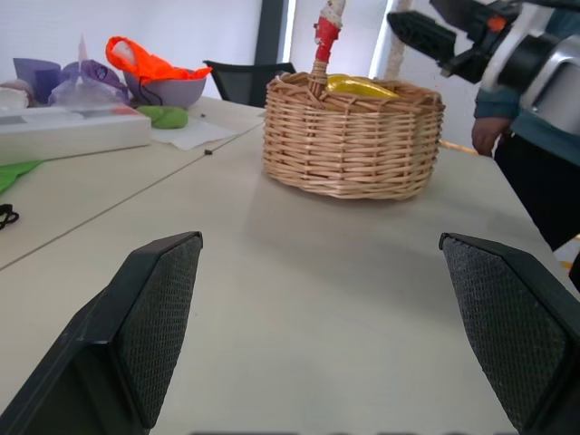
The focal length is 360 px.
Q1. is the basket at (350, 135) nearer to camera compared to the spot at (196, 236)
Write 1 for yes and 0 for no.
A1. 0

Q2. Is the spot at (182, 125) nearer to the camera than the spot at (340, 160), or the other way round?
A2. spot at (340, 160)

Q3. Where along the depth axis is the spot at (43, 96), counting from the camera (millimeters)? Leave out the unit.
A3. 519

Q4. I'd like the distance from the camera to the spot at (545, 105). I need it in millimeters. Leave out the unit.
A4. 294

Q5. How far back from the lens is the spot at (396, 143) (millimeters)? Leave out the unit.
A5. 335

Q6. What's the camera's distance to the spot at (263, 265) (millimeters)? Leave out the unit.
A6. 261

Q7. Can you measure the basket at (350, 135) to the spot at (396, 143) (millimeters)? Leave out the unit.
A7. 45

